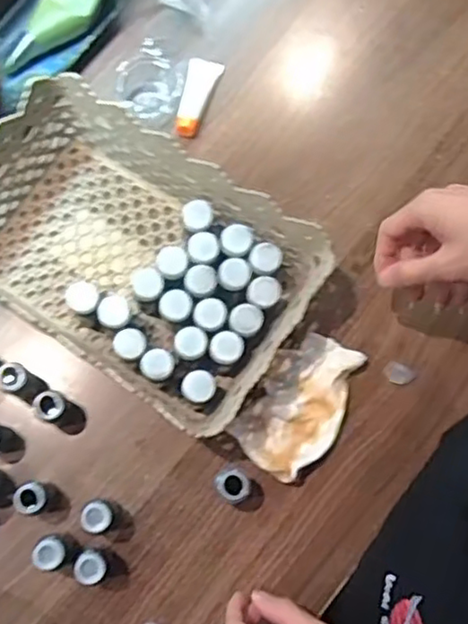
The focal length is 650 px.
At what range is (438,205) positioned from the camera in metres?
0.47

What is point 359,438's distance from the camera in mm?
585

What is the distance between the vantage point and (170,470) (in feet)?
1.85

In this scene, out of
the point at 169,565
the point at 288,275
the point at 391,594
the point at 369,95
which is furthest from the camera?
the point at 369,95

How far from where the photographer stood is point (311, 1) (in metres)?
0.69

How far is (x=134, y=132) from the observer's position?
0.56m

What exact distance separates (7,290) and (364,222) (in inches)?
13.55

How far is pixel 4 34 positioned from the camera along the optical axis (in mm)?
640

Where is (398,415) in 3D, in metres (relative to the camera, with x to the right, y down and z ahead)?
(0.147, 0.094, 0.592)

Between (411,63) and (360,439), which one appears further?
(411,63)

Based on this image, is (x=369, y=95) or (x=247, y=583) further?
(x=369, y=95)

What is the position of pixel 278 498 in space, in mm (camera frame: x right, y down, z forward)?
(39, 165, 566)

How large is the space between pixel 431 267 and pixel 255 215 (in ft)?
0.52

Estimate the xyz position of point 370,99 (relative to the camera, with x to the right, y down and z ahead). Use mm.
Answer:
(134, -210, 668)

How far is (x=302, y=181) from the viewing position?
2.093 feet

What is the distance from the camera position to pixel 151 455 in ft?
1.87

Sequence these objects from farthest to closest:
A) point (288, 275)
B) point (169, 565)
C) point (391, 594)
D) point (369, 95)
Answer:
point (369, 95)
point (288, 275)
point (169, 565)
point (391, 594)

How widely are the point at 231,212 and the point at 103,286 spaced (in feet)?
0.45

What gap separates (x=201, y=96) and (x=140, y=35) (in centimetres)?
9.5

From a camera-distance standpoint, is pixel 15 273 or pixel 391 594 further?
pixel 15 273

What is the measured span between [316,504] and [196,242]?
251mm

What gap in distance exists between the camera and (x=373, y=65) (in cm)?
67.8

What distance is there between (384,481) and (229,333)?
194 mm
